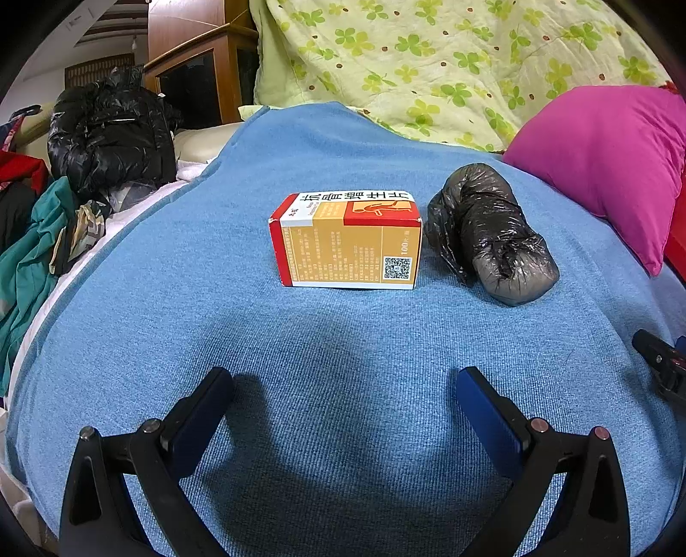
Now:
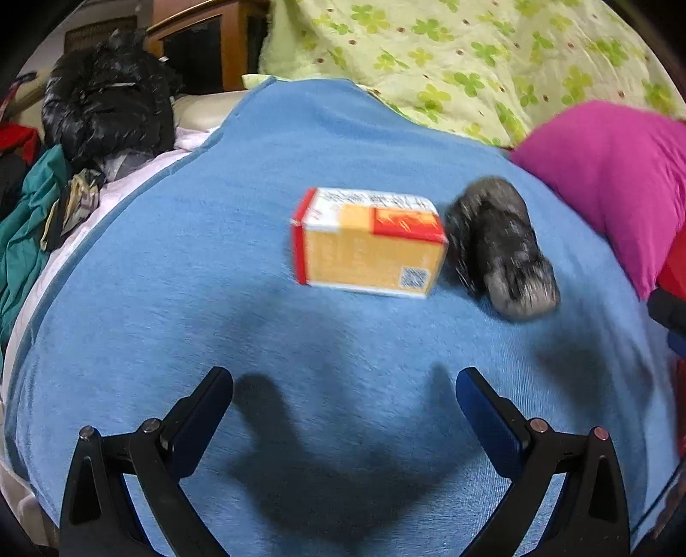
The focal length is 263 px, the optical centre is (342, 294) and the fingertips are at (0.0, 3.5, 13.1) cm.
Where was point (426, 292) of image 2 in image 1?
[413, 282]
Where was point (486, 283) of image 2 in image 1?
[475, 267]
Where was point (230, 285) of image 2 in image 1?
[219, 290]
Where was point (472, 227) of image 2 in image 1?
[456, 215]
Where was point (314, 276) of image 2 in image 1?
[297, 275]
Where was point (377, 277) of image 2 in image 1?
[359, 270]
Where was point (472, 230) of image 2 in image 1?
[456, 218]
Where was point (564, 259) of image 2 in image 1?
[563, 243]
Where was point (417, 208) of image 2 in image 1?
[393, 197]
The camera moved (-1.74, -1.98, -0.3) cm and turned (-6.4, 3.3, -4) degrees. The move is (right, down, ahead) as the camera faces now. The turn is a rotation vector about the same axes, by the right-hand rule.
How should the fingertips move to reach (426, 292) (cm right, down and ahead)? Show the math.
In image 1: (413, 282)
Lens distortion: small
Corrected for the turn = (413, 282) rotated by (6.4, -3.3, 4) degrees = (399, 257)
Disparity in y = 257 - 292 = -35 px
Pixels from centre = 257 - 294 = -37 px
Depth = (focal length * move down - pixels from centre * move ahead) / disparity = (263 * (-1.98) - (-37) * (-0.3)) / (-35) = (-520.74 - 11.1) / (-35) = -531.84 / (-35) = 15.2 cm
Right of the camera: about 5.1 cm
Down from the camera: about -0.1 cm
From the fingertips = (right, down, depth) - fingertips = (5.1, -0.1, 15.2) - (0.0, 3.5, 13.1) = (5.1, -3.6, 2.1) cm
Would closing now pinch that exact spot? no
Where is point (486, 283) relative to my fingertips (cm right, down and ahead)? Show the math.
In image 1: (475, 267)
Lens distortion: significant, but it mostly cancels in the depth
Corrected for the turn = (475, 267) rotated by (6.4, -3.3, 4) degrees = (461, 247)
Disparity in y = 247 - 283 = -36 px
Pixels from centre = 247 - 294 = -47 px
Depth = (focal length * move down - pixels from centre * move ahead) / disparity = (263 * (-1.98) - (-47) * (-0.3)) / (-36) = (-520.74 - 14.1) / (-36) = -534.84 / (-36) = 14.9 cm
Right of the camera: about 9.2 cm
Down from the camera: about -0.7 cm
From the fingertips = (right, down, depth) - fingertips = (9.2, -0.7, 14.9) - (0.0, 3.5, 13.1) = (9.2, -4.2, 1.8) cm
Would closing now pinch that exact spot? no
